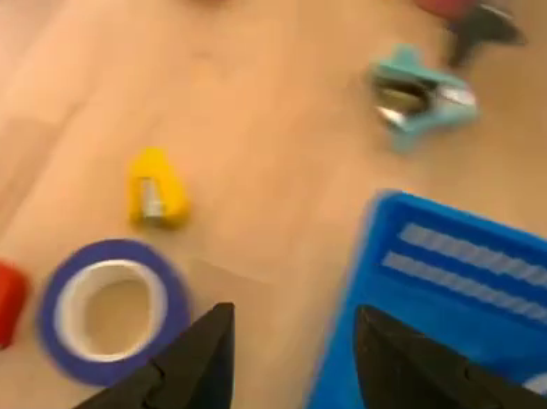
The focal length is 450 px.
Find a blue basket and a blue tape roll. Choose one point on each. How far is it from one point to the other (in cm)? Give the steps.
Blue basket: at (543, 310), depth ≈ 19.0 cm
Blue tape roll: at (98, 372), depth ≈ 17.8 cm
Difference in the image plane ≈ 18.6 cm
Depth difference = 19.0 − 17.8 = 1.2 cm
Total distance = √(difference in the image plane² + depth difference²) = √(18.6² + 1.2²) = 18.6 cm
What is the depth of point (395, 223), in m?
0.176
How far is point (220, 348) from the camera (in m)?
0.082
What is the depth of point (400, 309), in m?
0.209
